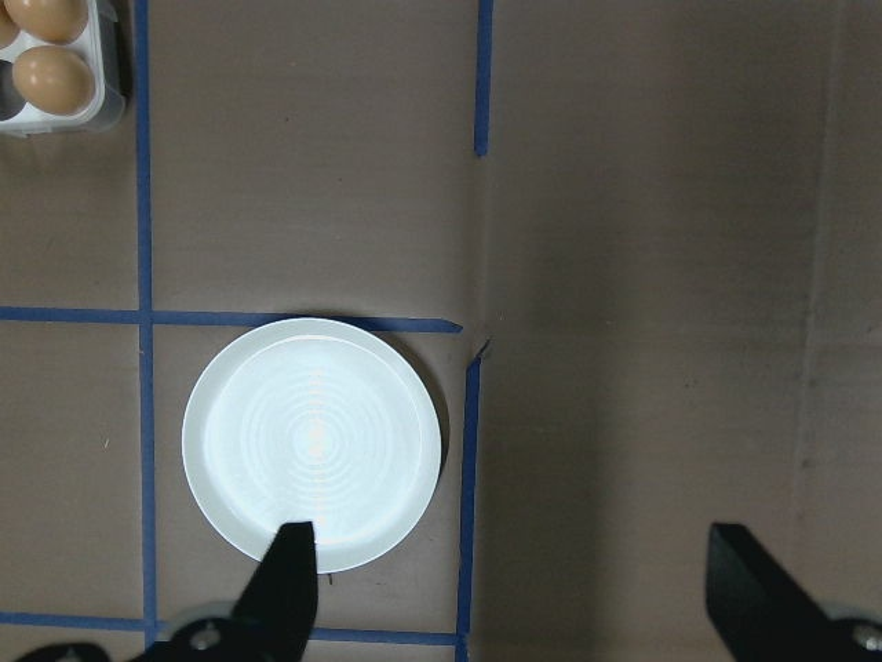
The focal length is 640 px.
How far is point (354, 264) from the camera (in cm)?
44.9
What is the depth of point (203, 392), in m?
0.446
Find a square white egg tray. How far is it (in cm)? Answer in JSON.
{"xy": [97, 44], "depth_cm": 41.2}
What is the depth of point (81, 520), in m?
0.474
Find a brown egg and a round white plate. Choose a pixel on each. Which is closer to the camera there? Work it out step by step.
Brown egg: at (50, 75), depth ≈ 38.9 cm
Round white plate: at (310, 421), depth ≈ 45.6 cm
Comparison: 38.9 < 45.6
Closer: brown egg
